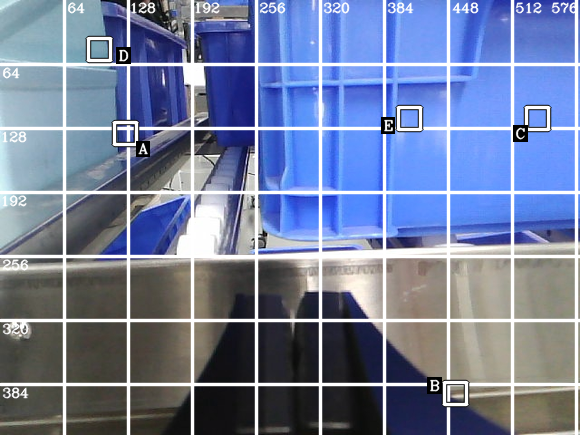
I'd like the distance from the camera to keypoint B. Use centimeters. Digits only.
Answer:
20.8
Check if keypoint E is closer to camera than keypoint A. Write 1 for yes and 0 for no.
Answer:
1
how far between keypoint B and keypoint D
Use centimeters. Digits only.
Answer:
42.5
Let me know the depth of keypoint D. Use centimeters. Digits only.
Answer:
44.3
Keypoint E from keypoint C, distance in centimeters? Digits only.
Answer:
7.3
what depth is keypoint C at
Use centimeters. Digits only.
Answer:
24.8
